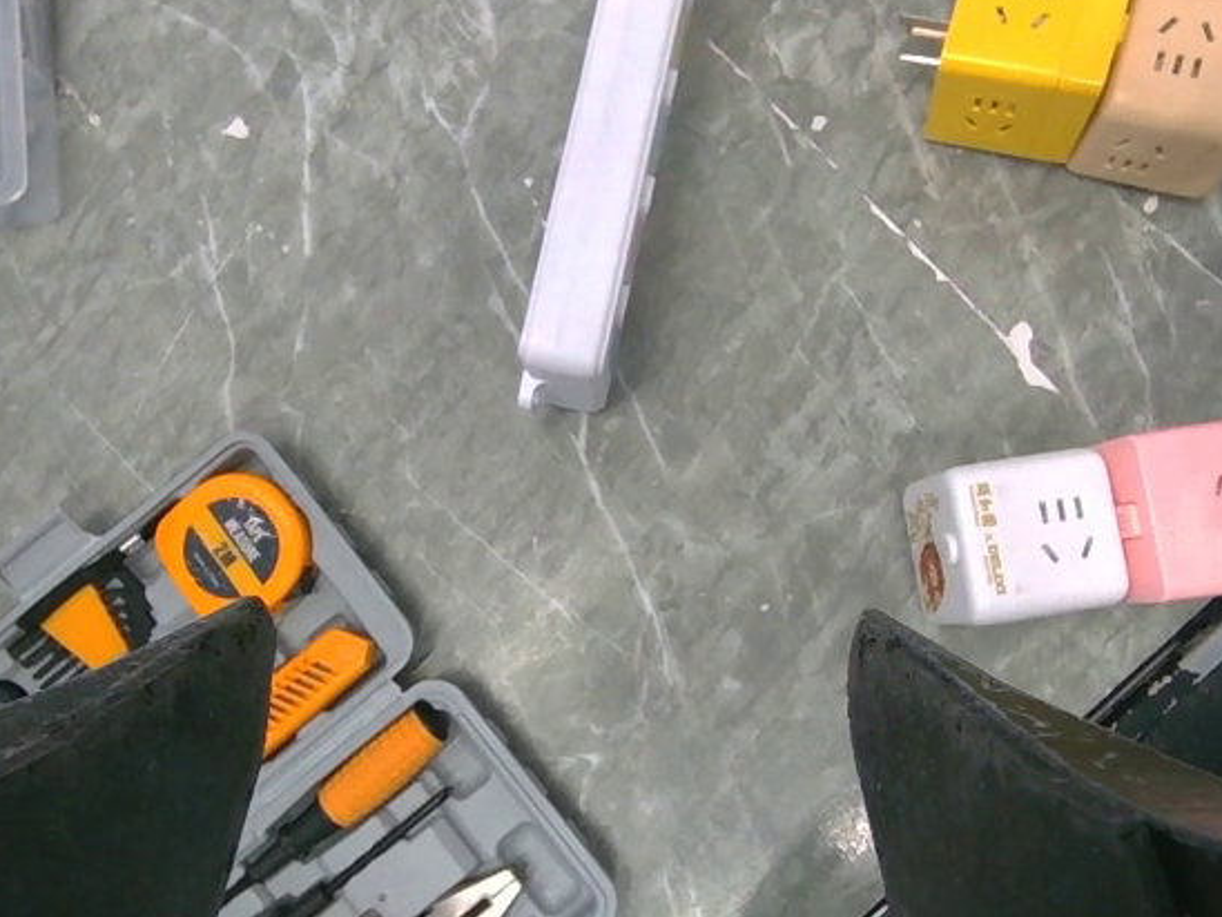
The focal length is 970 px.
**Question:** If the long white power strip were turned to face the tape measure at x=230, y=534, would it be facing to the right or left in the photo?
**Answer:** left

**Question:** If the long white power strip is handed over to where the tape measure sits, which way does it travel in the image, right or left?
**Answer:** left

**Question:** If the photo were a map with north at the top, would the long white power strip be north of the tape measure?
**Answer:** yes

